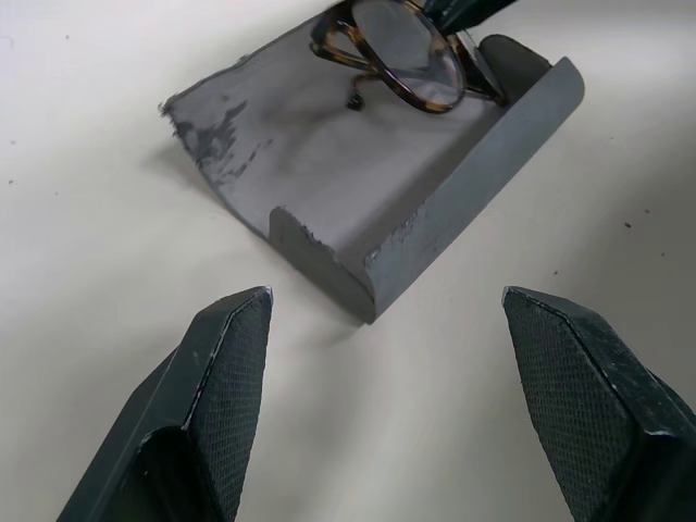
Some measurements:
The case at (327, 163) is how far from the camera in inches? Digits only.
7.9
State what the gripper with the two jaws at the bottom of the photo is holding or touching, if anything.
The gripper's jaws are open and aren't holding anything.
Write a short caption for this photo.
Glasses over a worn grey tray
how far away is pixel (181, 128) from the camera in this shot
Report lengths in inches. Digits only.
6.8
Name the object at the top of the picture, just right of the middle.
Tortoiseshell eyeglasses
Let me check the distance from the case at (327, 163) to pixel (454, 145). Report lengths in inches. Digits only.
2.5
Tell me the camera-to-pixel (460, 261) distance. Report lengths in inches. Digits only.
7.0
